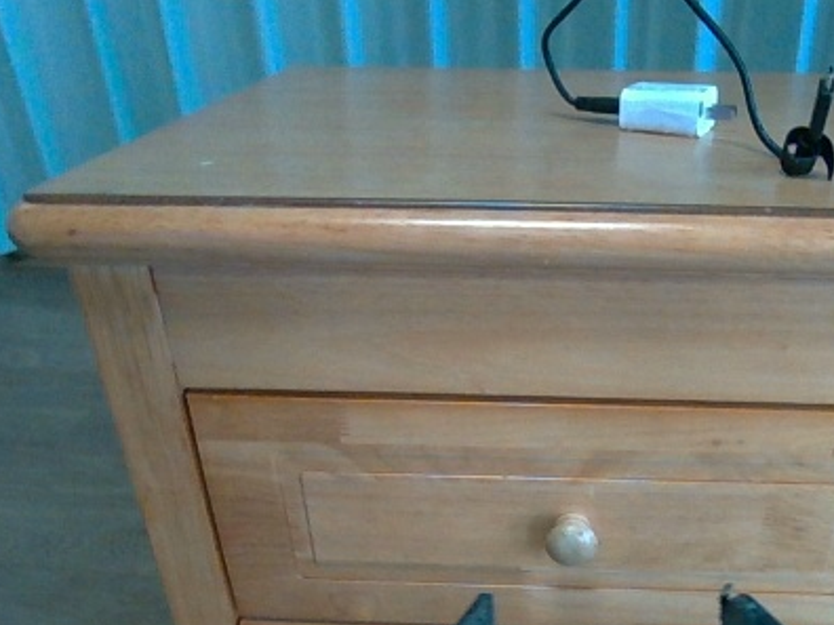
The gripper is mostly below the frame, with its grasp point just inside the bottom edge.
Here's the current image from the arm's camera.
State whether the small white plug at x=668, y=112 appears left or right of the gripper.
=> Right.
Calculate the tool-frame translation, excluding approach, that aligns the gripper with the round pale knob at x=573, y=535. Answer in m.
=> Right by 0.013 meters; down by 0.173 meters.
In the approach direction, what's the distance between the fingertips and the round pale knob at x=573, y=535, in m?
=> Approximately 0.242 meters.
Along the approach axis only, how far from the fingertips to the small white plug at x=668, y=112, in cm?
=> Approximately 38.4 centimeters.
